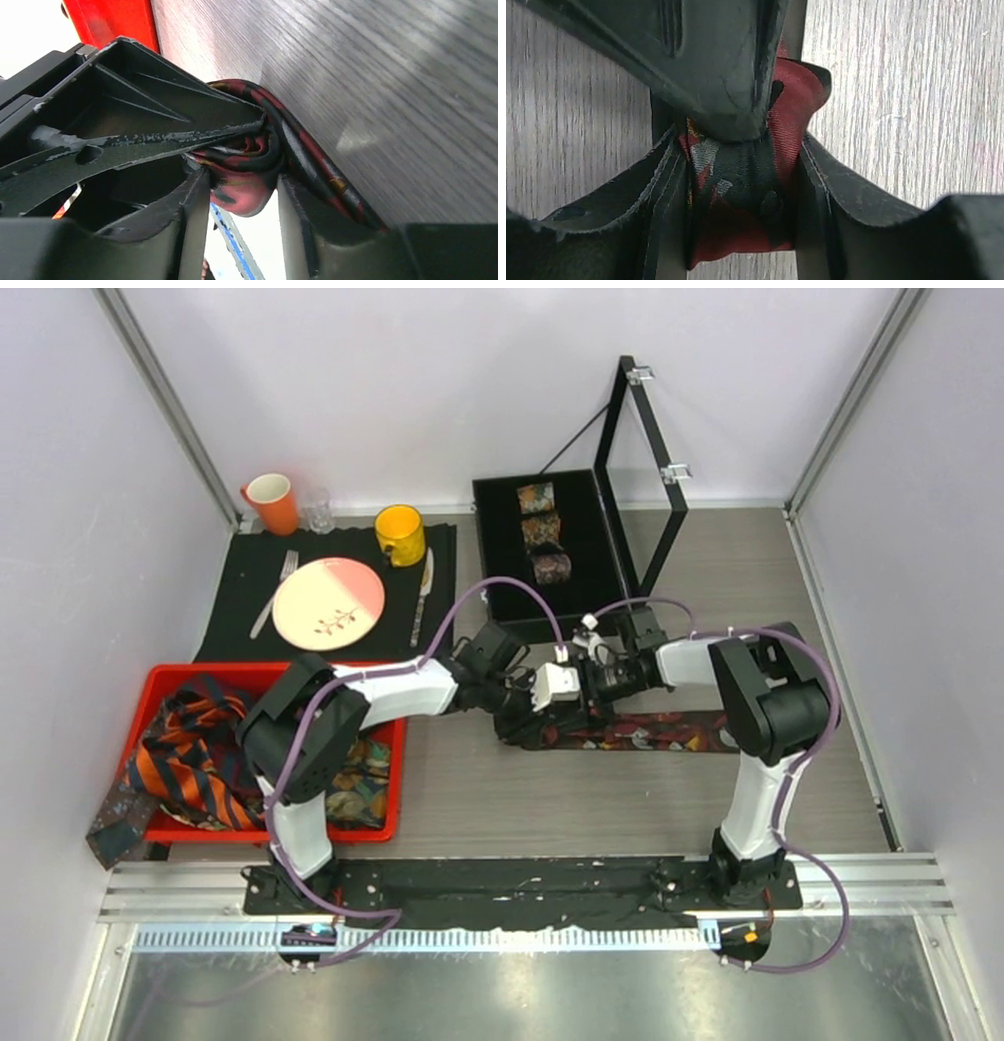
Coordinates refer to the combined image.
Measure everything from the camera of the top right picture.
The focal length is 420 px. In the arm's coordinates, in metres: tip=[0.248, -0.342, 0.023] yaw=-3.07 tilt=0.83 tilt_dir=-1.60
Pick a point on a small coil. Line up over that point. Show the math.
Small coil: pixel (741, 199)
Going straight down, the gripper lands at: (741, 135)
Offset right in the picture: about -0.004 m
Offset up in the picture: about -0.012 m
Picture right, in the arm's axes = (cos(yaw), sin(yaw)) = (cos(-3.07), sin(-3.07)) = (-0.997, -0.072)
Picture up, in the arm's axes = (-sin(yaw), cos(yaw)) = (0.072, -0.997)
Move = offset right * picture right + offset up * picture up = -0.004 * (-0.997, -0.072) + (-0.012) * (0.072, -0.997) = (0.003, 0.012) m
Target = tip + move = (0.248, -0.342) + (0.003, 0.012) = (0.251, -0.330) m
Distance to move = sqrt(0.003^2 + 0.012^2) = 0.012 m
Lined up before moving (within 0.02 m)? 0.012 < 0.02, so yes
